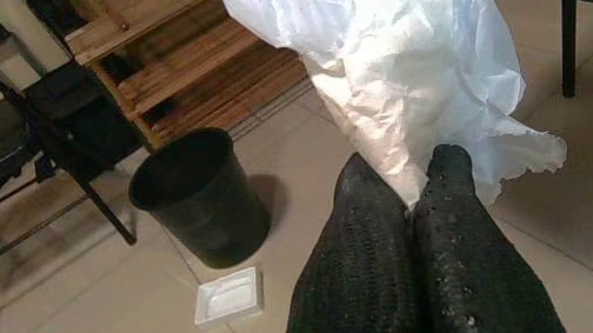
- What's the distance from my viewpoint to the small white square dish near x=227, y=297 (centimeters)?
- Around 101.7 cm.
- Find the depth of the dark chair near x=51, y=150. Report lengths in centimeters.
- Around 114.6 cm.
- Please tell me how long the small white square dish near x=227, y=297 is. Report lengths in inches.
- Around 5.9 in.
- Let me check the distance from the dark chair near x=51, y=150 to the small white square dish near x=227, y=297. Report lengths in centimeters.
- Around 56.9 cm.
